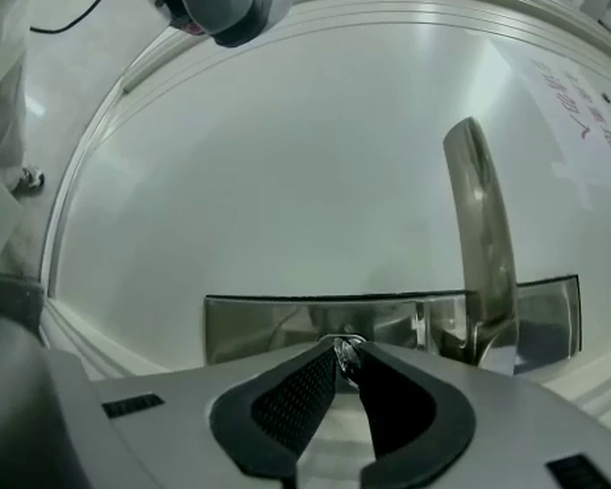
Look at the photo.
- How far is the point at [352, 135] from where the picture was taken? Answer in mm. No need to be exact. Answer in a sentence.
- The range from the camera to the point at [352, 135] is 173 millimetres.
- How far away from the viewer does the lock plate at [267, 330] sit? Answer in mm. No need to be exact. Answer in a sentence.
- The lock plate at [267, 330] appears at a camera distance of 149 millimetres.
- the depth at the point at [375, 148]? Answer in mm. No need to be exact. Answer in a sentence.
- The scene depth at the point at [375, 148] is 162 millimetres.
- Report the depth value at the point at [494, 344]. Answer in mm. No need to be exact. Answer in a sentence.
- From where the picture was taken, the point at [494, 344] is about 53 millimetres away.
